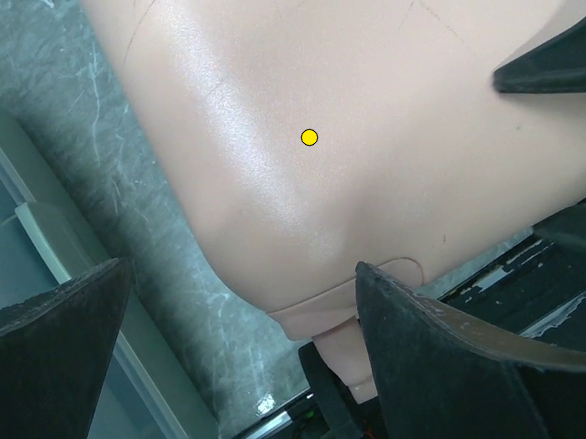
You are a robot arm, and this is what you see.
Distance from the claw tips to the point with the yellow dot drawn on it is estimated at 0.064 m.
